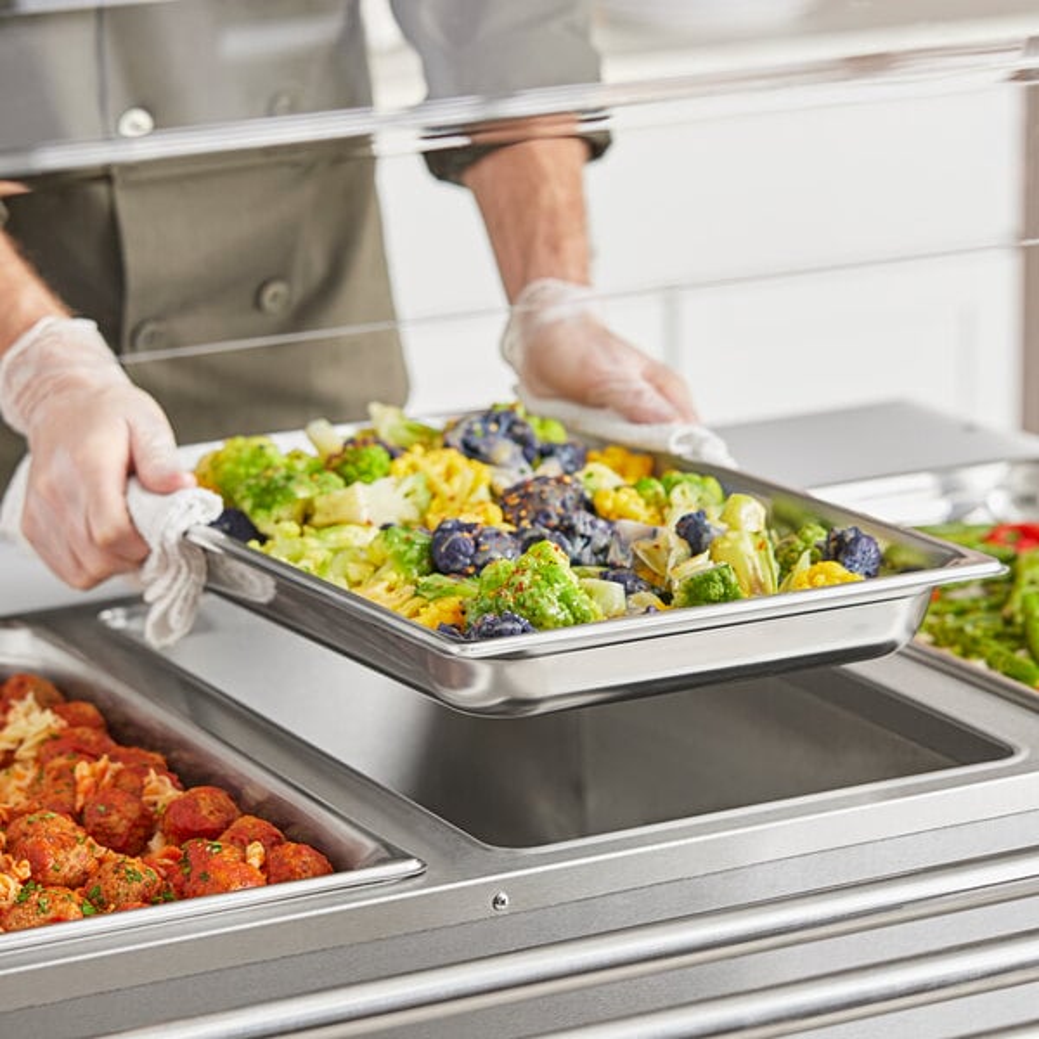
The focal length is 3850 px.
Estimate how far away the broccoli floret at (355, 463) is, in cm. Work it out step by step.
Edge pixels: (327, 467), (392, 458)
Real span ~ 4.2 cm
Span in pixels = sqrt((392 - 327)**2 + (467 - 458)**2) = 66 px
Distance = focal length * real span / span in pixels = 3850 * 4.2 / 66 = 245.0 cm
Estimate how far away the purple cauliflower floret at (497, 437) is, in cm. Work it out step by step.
Edge pixels: (444, 432), (538, 445)
Real span ~ 6.2 cm
Span in pixels = sqrt((538 - 444)**2 + (445 - 432)**2) = 95 px
Distance = focal length * real span / span in pixels = 3850 * 6.2 / 95 = 251.3 cm
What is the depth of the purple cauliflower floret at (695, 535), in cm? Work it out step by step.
Edge pixels: (683, 514), (707, 550)
Real span ~ 2.6 cm
Span in pixels = sqrt((707 - 683)**2 + (550 - 514)**2) = 43 px
Distance = focal length * real span / span in pixels = 3850 * 2.6 / 43 = 232.8 cm
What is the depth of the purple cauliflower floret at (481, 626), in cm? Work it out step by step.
Edge pixels: (440, 631), (529, 622)
Real span ~ 5.0 cm
Span in pixels = sqrt((529 - 440)**2 + (631 - 622)**2) = 89 px
Distance = focal length * real span / span in pixels = 3850 * 5.0 / 89 = 216.3 cm
